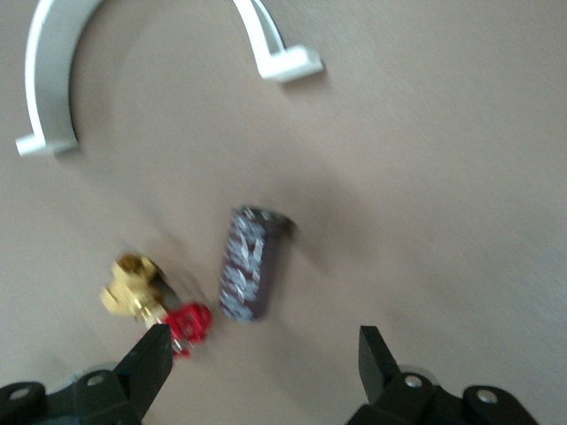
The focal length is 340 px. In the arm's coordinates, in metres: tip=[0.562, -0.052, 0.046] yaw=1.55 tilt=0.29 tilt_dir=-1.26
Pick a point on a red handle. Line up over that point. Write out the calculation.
Red handle: at (191, 323)
Where the gripper would land: (292, 301)
Offset right in the picture: about -0.056 m
Offset up in the picture: about -0.009 m
Picture right, in the arm's axes = (cos(yaw), sin(yaw)) = (cos(1.55), sin(1.55)) = (0.021, 1.000)
Picture up, in the arm's axes = (-sin(yaw), cos(yaw)) = (-1.000, 0.021)
Move = offset right * picture right + offset up * picture up = -0.056 * (0.021, 1.000) + (-0.009) * (-1.000, 0.021) = (0.008, -0.056) m
Goal = tip + move = (0.562, -0.052) + (0.008, -0.056) = (0.570, -0.108) m
Length of the move = sqrt(0.008^2 + (-0.056)^2) = 0.057 m
Lined up before the move (within 0.02 m)? 0.057 >= 0.02, so no
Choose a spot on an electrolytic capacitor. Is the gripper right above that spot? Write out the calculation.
Electrolytic capacitor: at (252, 263)
Where the gripper would land: (292, 301)
Offset right in the picture: about -0.015 m
Offset up in the picture: about 0.033 m
Picture right, in the arm's axes = (cos(yaw), sin(yaw)) = (cos(1.55), sin(1.55)) = (0.021, 1.000)
Picture up, in the arm's axes = (-sin(yaw), cos(yaw)) = (-1.000, 0.021)
Move = offset right * picture right + offset up * picture up = -0.015 * (0.021, 1.000) + 0.033 * (-1.000, 0.021) = (-0.033, -0.014) m
Goal = tip + move = (0.562, -0.052) + (-0.033, -0.014) = (0.529, -0.066) m
Length of the move = sqrt((-0.033)^2 + (-0.014)^2) = 0.036 m
Lined up (within 0.02 m)? 0.036 >= 0.02, so no
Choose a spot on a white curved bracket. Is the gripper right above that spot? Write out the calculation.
White curved bracket: at (53, 79)
Where the gripper would land: (292, 301)
Offset right in the picture: about -0.151 m
Offset up in the picture: about 0.140 m
Picture right, in the arm's axes = (cos(yaw), sin(yaw)) = (cos(1.55), sin(1.55)) = (0.021, 1.000)
Picture up, in the arm's axes = (-sin(yaw), cos(yaw)) = (-1.000, 0.021)
Move = offset right * picture right + offset up * picture up = -0.151 * (0.021, 1.000) + 0.140 * (-1.000, 0.021) = (-0.143, -0.148) m
Goal = tip + move = (0.562, -0.052) + (-0.143, -0.148) = (0.419, -0.200) m
Length of the move = sqrt((-0.143)^2 + (-0.148)^2) = 0.206 m
Lined up (within 0.02 m)? 0.206 >= 0.02, so no
